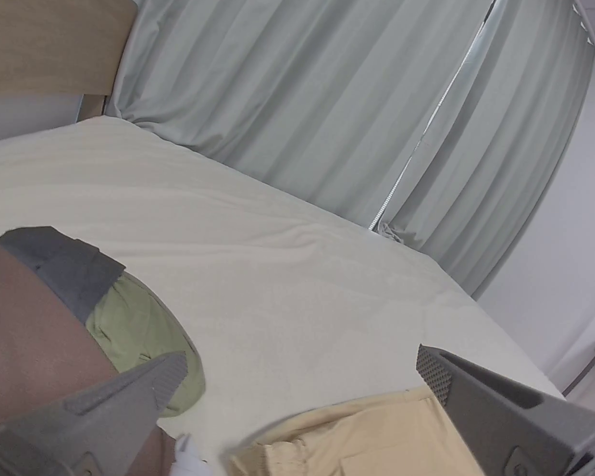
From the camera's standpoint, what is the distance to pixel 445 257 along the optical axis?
162.1cm

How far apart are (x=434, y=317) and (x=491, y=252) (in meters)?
1.464

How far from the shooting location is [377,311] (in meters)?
0.541

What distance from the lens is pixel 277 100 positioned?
98.7 cm

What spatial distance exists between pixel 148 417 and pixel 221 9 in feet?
3.940

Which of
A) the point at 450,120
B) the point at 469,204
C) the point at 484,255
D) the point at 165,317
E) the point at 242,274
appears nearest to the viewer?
the point at 165,317

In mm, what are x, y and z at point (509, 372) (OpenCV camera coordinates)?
(653, 423, 566)

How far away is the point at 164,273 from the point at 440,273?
1411 millimetres

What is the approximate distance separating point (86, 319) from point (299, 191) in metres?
1.097

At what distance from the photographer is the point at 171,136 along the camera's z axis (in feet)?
3.044

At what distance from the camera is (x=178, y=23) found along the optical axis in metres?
0.724

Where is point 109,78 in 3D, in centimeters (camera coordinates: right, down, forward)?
(-73.2, -61.2, 71.1)

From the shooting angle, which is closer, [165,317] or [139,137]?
[165,317]

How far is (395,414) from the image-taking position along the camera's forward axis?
10.18 inches

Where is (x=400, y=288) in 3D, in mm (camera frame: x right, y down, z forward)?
(328, 162, 754)

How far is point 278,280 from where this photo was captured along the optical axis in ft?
1.518

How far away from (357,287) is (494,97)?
4.659ft

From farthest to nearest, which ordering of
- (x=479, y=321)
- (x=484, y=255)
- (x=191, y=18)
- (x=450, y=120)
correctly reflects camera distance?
1. (x=484, y=255)
2. (x=450, y=120)
3. (x=479, y=321)
4. (x=191, y=18)

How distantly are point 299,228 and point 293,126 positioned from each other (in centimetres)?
54.1

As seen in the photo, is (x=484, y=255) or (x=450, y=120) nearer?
(x=450, y=120)

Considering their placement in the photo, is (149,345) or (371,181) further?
(371,181)

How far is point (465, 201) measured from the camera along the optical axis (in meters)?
1.414

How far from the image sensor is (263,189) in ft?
3.263
